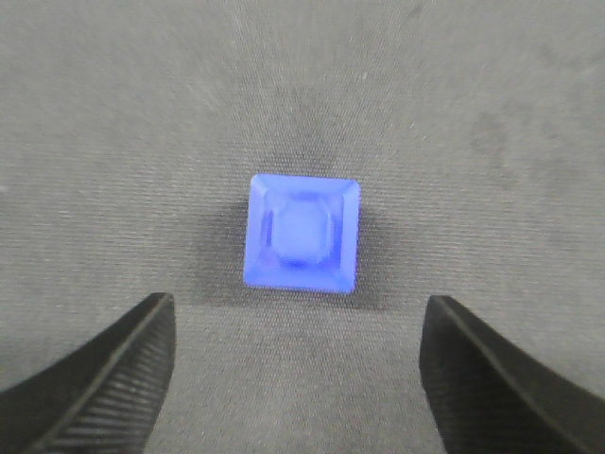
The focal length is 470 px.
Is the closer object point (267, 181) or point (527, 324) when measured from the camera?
point (267, 181)

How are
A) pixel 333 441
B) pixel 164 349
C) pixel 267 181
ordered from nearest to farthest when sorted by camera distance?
pixel 164 349 → pixel 267 181 → pixel 333 441

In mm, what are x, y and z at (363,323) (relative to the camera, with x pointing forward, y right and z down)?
(262, 34, 62)

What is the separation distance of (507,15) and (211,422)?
28.8 centimetres

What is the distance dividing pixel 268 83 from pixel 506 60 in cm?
14.0

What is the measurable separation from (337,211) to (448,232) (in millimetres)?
100

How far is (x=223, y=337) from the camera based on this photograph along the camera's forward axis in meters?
0.260

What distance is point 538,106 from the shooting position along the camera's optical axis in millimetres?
275

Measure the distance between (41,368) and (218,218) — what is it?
126 mm

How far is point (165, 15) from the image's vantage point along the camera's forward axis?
0.276 m

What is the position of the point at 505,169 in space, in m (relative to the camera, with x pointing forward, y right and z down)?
(0.271, 0.116, -0.024)

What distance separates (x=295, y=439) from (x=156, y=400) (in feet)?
0.574

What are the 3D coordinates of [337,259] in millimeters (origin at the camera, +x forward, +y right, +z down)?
(195, 14, 20)

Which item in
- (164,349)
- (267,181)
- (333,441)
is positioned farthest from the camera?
(333,441)

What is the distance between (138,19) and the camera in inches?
10.85

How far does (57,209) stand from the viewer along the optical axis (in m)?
0.265

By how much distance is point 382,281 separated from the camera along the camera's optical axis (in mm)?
264

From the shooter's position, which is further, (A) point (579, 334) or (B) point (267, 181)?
(A) point (579, 334)

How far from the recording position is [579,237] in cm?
26.8

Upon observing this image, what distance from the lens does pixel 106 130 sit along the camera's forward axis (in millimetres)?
269

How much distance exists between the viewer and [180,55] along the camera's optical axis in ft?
0.899

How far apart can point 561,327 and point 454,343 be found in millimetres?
201

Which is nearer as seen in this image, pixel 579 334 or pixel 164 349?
pixel 164 349
